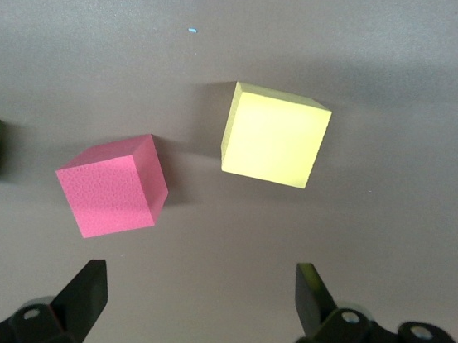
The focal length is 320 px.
<question>To crop the pink block located at 113,185 out of this picture while leaving the yellow block located at 275,129 in, which edge, right or left, should the crop come from?
A) left
B) right</question>
<answer>A</answer>
<question>A list of the two items meant to run from left to right was accidentally written right to left. Which item heads that mistaken list, the pink block located at 113,185 or the yellow block located at 275,129?
A) the yellow block
B) the pink block</question>
<answer>A</answer>
<question>Turn the image a quarter turn counterclockwise. Which of the yellow block located at 275,129 or the pink block located at 113,185 would then be further left?
A) the yellow block
B) the pink block</question>
<answer>A</answer>
